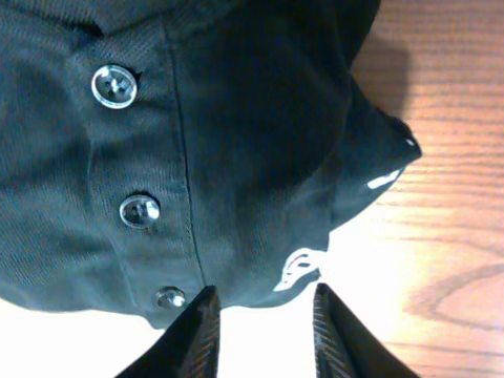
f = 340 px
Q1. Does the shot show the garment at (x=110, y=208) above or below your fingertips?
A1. above

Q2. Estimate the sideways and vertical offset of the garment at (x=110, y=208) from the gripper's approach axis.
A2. left 46 millimetres, up 24 millimetres

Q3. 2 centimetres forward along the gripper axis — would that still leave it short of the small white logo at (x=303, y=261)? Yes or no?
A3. yes

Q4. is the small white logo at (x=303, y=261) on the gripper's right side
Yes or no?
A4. yes

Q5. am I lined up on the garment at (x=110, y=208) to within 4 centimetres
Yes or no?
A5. no

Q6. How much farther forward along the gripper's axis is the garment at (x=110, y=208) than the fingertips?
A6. 17 millimetres

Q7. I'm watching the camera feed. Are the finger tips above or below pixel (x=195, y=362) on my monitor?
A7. above

